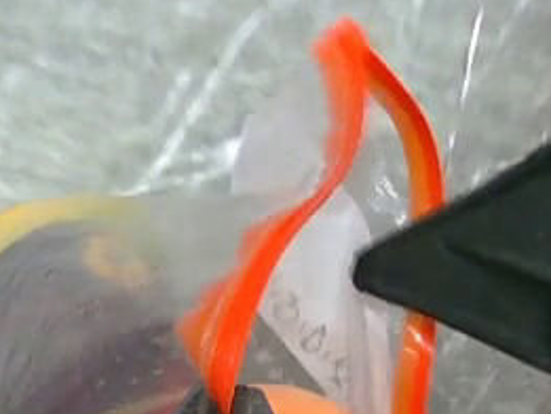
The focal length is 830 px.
Prompt: depth check: the surface at (81,178) beyond the surface at (522,55)?
Response: No

Prompt: Tell me how far into the scene the surface at (457,364) sits, measured from the camera. Measure in inches.
Response: About 16.7 inches

Prompt: From the camera's viewpoint, is the surface at (277,93) closer in than the surface at (446,218)?
Response: No

